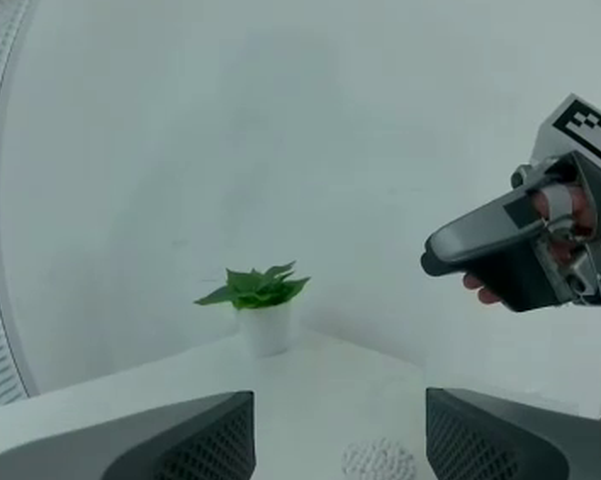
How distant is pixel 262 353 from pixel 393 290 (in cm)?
35.8

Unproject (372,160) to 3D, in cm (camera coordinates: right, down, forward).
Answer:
(17.2, -20.0, 60.3)

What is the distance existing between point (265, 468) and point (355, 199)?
55.4 centimetres

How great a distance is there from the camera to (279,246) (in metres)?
0.639

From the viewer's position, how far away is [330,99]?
0.605 metres

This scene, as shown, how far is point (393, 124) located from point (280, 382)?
621 millimetres

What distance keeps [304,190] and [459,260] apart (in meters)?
0.497

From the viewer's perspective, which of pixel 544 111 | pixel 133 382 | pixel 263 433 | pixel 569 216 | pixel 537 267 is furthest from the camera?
pixel 544 111

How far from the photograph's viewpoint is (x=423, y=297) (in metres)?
0.600

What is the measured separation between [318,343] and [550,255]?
428 mm

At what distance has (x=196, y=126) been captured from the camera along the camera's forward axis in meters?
0.639

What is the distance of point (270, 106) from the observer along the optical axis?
2.037 feet

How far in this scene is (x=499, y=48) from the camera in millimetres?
541

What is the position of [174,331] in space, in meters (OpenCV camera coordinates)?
(-0.361, 0.247, 0.678)

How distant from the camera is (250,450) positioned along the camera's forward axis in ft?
0.270

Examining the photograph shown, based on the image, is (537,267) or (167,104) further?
(167,104)

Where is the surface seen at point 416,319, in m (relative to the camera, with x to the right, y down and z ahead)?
(0.303, 0.211, 0.606)

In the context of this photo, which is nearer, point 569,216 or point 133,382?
point 569,216

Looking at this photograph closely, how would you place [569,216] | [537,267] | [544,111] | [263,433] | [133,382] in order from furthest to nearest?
[544,111]
[133,382]
[263,433]
[537,267]
[569,216]

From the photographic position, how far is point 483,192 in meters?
0.571

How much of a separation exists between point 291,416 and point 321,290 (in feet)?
1.194

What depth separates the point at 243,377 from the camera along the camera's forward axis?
384mm
